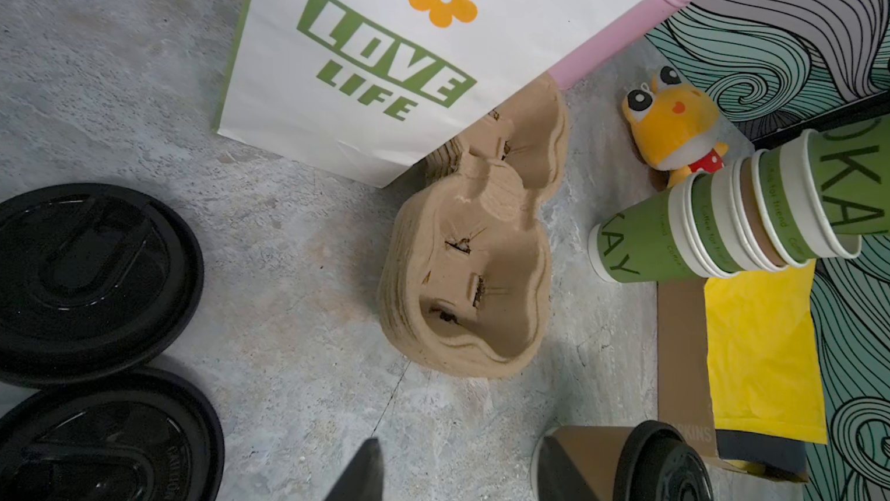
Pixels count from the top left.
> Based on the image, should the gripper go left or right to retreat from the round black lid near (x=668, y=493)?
left
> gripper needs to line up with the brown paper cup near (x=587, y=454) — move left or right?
right
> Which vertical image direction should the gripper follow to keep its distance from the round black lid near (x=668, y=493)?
up
